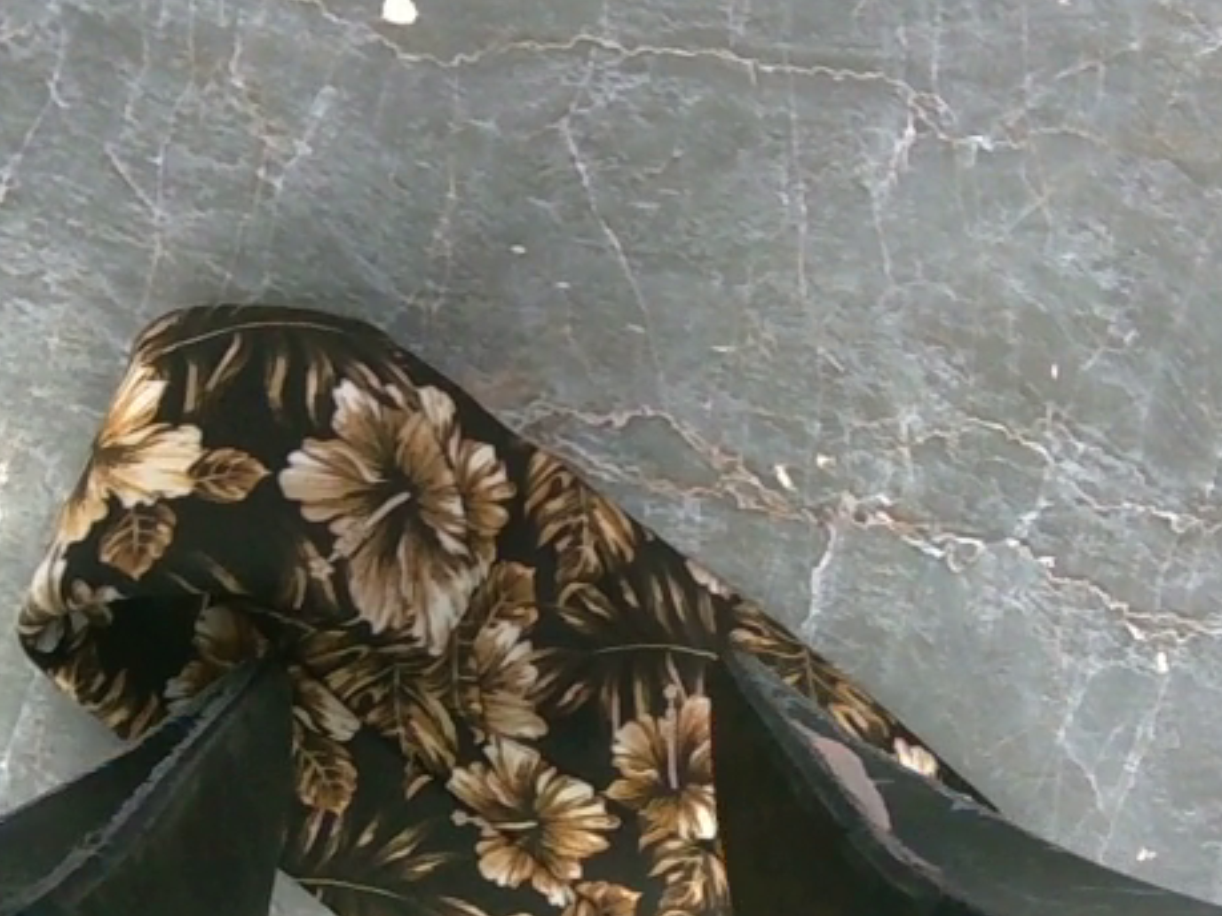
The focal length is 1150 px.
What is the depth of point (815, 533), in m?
0.174
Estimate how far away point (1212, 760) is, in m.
0.199
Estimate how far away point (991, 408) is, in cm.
18.1
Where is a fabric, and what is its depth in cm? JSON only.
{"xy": [315, 520], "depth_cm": 12.7}
